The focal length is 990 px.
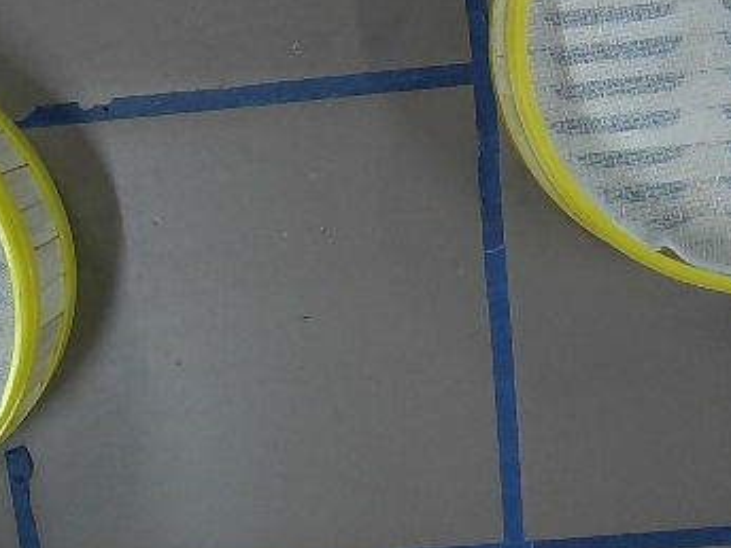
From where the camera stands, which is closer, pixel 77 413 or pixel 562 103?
pixel 562 103

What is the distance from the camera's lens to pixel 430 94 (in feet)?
1.494

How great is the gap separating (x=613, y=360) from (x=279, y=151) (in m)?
0.188

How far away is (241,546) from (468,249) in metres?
0.189

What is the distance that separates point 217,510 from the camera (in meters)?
0.499

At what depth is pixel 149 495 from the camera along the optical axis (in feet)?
1.632

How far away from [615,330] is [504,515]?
107 millimetres

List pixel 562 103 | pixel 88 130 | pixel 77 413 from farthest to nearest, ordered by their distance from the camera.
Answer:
pixel 77 413
pixel 88 130
pixel 562 103

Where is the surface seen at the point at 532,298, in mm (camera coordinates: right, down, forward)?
(79, 11, 475)

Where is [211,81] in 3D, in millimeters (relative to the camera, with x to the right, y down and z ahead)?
(-72, -90, 454)

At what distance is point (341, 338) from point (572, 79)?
162mm

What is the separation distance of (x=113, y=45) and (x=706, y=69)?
264 mm

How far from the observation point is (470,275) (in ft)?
1.552

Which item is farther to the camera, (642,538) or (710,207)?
(642,538)

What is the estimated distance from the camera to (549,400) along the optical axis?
1.594 feet

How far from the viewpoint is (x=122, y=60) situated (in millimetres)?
452

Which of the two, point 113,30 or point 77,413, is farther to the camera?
point 77,413

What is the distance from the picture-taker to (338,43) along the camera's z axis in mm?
450

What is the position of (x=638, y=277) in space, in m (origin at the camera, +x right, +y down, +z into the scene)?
(0.129, 0.001, 0.473)

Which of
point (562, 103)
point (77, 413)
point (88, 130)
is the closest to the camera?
point (562, 103)

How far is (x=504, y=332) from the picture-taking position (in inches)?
18.85

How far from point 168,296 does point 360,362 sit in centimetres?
9.8

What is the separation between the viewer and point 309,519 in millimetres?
500
